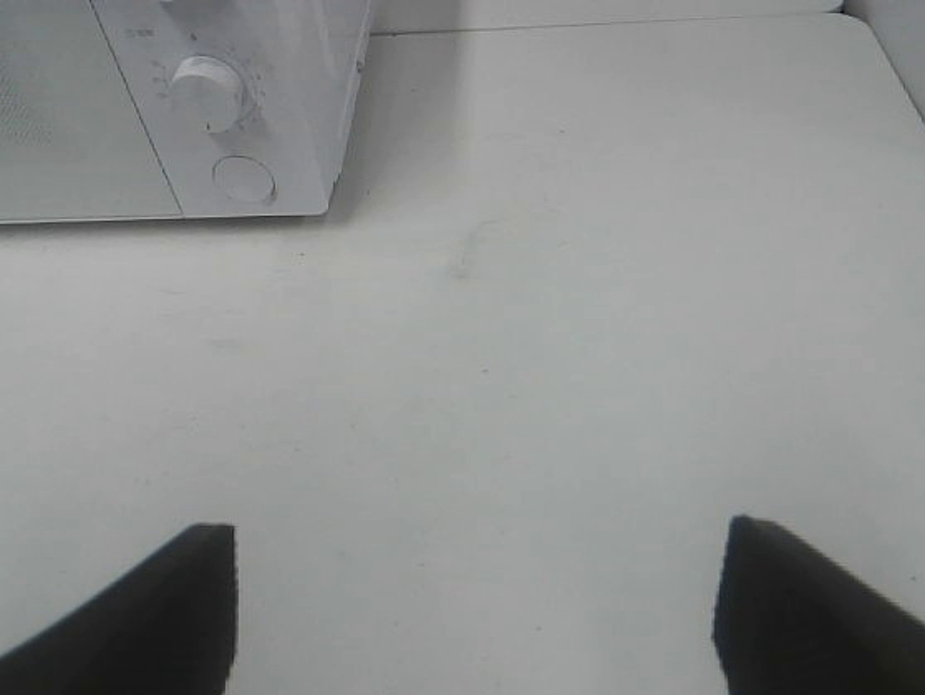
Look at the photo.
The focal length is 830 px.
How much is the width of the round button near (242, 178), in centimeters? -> Something like 3.5 centimeters.
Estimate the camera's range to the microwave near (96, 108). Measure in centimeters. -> It's 46.3 centimeters away.
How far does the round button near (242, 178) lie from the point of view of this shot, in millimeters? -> Somewhere near 495 millimeters.
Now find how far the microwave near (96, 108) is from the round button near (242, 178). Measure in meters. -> I get 0.084 meters.
